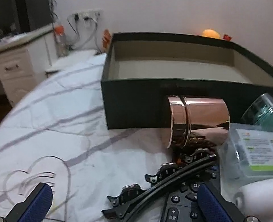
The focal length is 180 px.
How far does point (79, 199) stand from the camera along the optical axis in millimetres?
113

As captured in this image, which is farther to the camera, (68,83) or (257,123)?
(68,83)

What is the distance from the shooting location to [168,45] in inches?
13.99

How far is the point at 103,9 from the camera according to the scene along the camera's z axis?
1199mm

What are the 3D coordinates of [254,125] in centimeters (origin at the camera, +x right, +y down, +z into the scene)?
(11.7, 1.0, 14.4)

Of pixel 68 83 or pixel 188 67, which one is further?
pixel 188 67

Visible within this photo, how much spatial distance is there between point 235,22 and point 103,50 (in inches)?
46.08

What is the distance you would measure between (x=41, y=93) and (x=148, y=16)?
1.254 metres

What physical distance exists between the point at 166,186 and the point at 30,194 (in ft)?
0.289

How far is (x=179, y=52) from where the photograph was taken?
1.191 ft

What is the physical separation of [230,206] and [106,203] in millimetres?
85

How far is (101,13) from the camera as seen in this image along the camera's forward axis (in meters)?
1.221

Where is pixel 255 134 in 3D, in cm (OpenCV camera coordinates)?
(11.0, 1.8, 13.3)

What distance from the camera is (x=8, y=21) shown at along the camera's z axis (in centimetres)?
102.3

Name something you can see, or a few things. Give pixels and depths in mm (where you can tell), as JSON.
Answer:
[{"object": "dark open rectangular box", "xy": [200, 79]}, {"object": "copper-coloured tin", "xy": [195, 121], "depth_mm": 132}]

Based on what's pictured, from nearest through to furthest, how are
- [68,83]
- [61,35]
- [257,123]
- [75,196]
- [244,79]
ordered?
1. [75,196]
2. [257,123]
3. [68,83]
4. [244,79]
5. [61,35]

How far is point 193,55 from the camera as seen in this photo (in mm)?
367

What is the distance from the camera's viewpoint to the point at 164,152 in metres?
0.155
